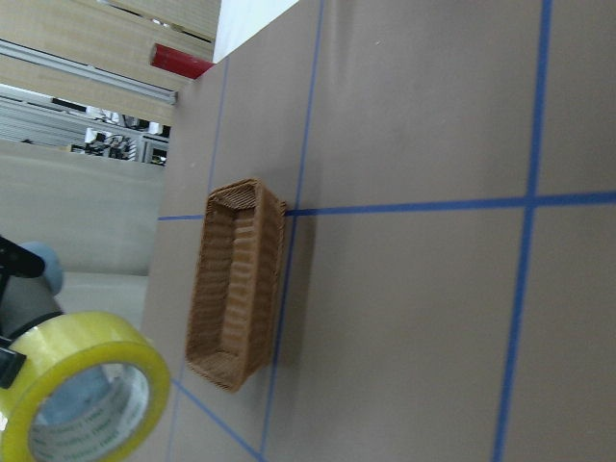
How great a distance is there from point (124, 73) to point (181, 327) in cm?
116.0

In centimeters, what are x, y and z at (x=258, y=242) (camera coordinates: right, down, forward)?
(-7.9, 2.0, 70.1)

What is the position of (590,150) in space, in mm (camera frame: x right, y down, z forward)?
(239, -67, 375)

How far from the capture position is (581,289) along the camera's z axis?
36.6 cm

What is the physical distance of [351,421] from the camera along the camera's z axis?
0.57 m

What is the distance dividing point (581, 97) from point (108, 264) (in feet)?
6.07

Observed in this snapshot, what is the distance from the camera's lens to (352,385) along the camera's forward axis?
57.3 cm

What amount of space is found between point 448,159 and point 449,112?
0.182 feet

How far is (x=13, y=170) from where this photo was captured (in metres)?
1.67

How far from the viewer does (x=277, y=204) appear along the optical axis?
0.75 m

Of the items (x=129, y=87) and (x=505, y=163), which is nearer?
(x=505, y=163)

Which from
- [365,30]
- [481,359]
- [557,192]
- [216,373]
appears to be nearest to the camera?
[557,192]

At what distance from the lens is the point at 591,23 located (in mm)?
387

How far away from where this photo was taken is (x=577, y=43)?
1.297 ft

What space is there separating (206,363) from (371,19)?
0.64 m

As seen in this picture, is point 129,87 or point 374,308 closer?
point 374,308

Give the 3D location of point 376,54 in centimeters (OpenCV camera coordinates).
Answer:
(9.6, -24.5, 62.1)

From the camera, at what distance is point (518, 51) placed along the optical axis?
443mm

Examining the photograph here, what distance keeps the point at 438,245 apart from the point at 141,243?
1.70 m

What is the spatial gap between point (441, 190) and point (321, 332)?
0.27 meters

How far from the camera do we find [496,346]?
1.381 ft

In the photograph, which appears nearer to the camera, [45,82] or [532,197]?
[532,197]

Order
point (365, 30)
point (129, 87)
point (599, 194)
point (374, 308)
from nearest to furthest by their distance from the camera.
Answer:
point (599, 194)
point (374, 308)
point (365, 30)
point (129, 87)
